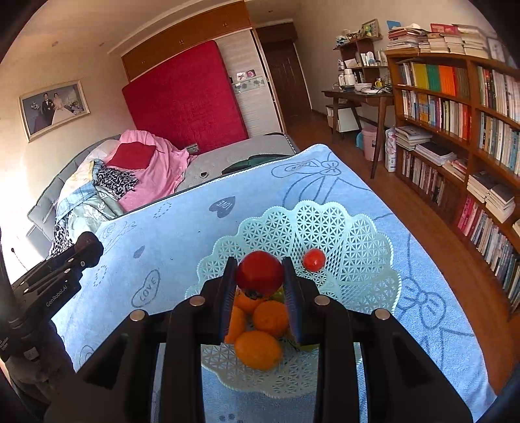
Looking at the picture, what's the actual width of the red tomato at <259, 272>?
1.1 inches
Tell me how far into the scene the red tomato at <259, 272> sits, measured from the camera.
4.3 inches
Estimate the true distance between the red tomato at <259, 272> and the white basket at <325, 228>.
5.9 inches
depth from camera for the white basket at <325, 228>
9.3 inches
